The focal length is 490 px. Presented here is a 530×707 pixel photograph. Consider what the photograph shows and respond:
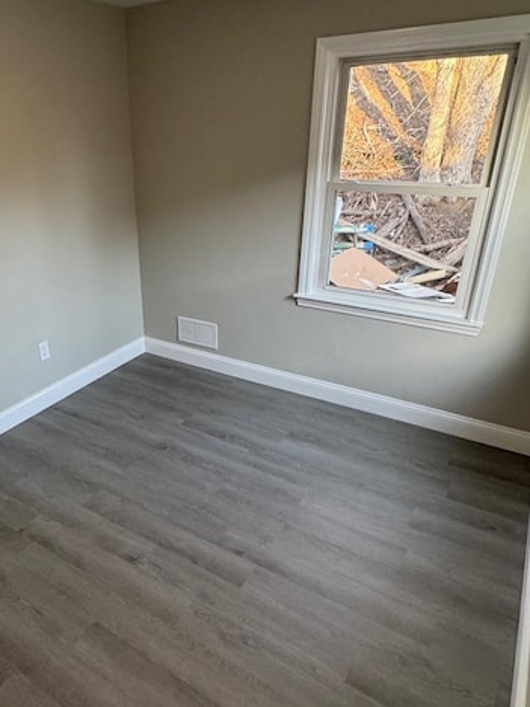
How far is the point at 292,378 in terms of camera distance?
3400 mm

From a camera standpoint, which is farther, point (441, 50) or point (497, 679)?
point (441, 50)

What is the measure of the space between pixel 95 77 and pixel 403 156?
1.86 m

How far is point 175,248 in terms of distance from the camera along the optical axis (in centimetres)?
341

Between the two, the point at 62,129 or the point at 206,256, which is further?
the point at 206,256

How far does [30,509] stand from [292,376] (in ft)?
6.05

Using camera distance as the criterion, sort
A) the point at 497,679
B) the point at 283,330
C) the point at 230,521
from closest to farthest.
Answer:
1. the point at 497,679
2. the point at 230,521
3. the point at 283,330

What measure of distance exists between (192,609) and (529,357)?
2.06m

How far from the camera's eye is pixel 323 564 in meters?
2.12

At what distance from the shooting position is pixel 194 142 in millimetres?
3087

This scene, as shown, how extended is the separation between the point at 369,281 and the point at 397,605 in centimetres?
177

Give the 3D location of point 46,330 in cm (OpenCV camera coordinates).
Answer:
(-140, -15, 294)

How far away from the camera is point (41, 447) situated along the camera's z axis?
266 cm

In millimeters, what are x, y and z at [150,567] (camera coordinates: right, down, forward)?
(-491, 889, 1993)

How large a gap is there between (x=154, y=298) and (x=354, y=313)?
1480 mm

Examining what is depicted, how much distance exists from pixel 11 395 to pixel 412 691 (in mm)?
2442

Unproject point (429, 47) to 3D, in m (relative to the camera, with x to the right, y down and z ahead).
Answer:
(0.73, -1.43, 2.50)

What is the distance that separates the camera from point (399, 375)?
311cm

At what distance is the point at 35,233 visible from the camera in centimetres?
272

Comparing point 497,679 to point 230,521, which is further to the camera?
point 230,521

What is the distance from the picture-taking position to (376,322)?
3.06 m

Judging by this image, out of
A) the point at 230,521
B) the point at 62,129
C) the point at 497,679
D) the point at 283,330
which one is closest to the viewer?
the point at 497,679

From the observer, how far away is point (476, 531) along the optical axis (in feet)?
7.81
